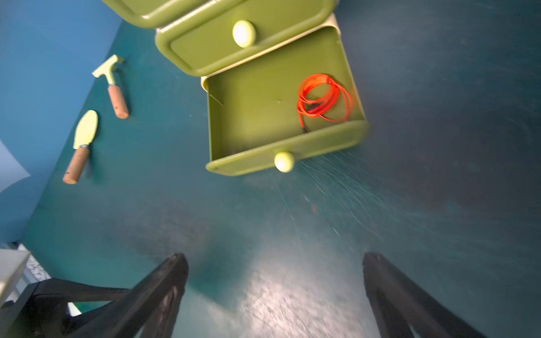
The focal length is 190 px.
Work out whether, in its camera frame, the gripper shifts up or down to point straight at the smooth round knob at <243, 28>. up
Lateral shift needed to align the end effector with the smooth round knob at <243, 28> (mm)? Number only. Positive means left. 29
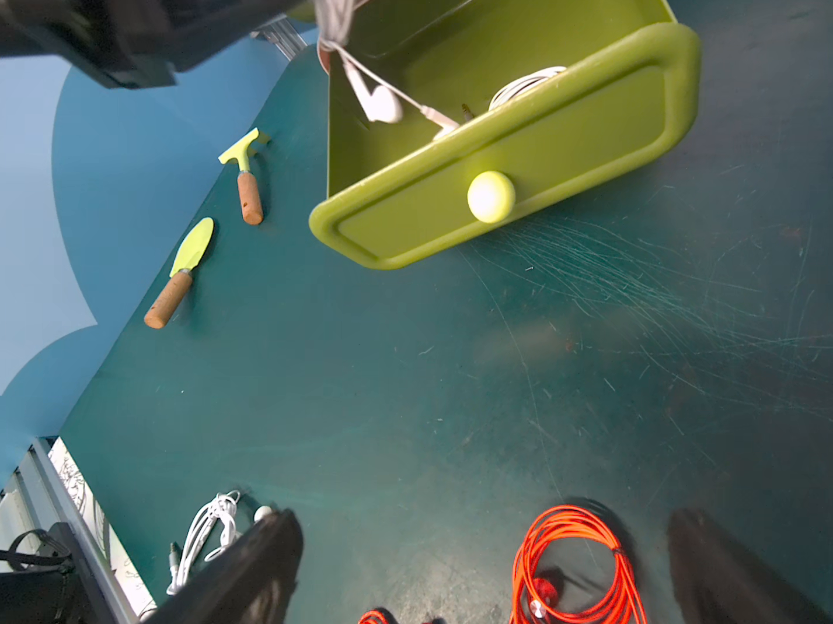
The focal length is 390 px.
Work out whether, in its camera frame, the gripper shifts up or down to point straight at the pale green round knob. up
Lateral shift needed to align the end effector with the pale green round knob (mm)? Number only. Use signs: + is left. -8
